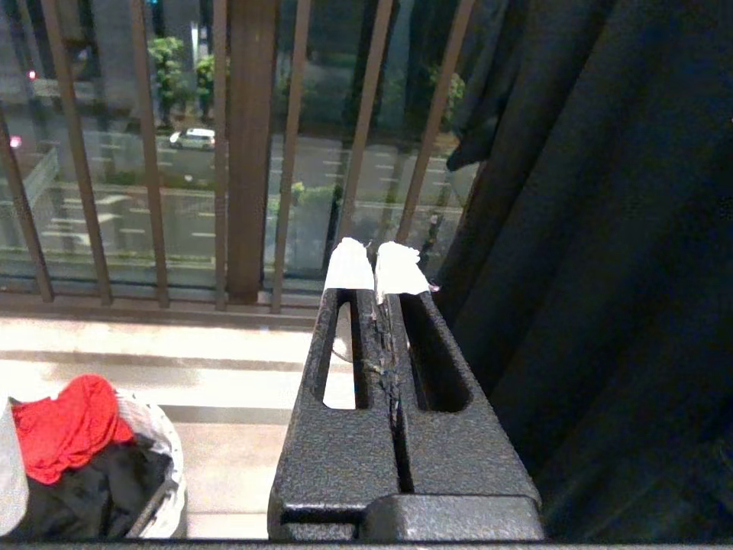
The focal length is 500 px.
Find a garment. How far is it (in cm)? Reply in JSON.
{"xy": [68, 426], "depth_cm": 82.7}
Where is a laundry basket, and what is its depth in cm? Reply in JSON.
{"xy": [159, 524], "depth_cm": 73.3}
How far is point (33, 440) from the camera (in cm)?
81.4
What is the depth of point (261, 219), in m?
1.019
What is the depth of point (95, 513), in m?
0.737
